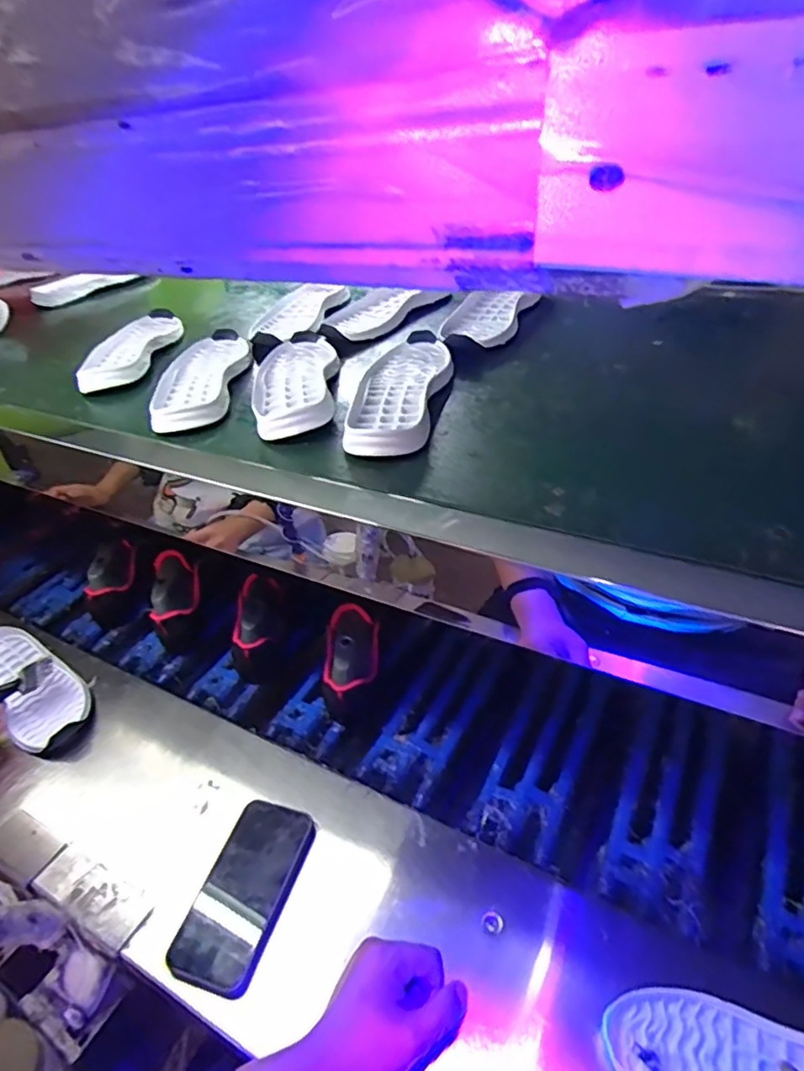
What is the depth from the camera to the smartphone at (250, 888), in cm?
59.1
